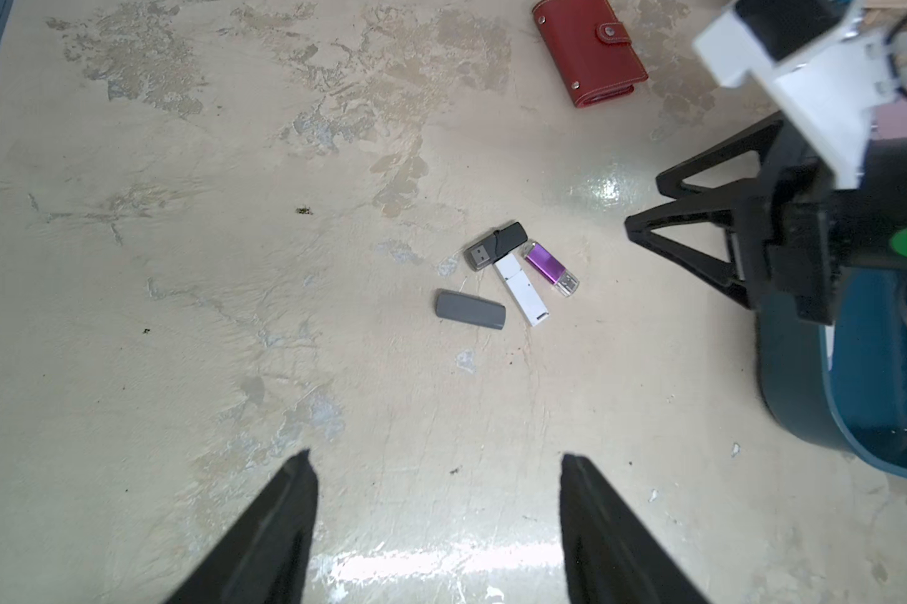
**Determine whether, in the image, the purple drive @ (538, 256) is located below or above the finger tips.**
Above

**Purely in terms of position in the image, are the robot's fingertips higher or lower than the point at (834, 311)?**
Lower

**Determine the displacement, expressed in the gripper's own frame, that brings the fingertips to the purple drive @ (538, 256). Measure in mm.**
Right by 75 millimeters, down by 78 millimeters and forward by 240 millimeters

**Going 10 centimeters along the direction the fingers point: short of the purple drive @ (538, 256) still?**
Yes

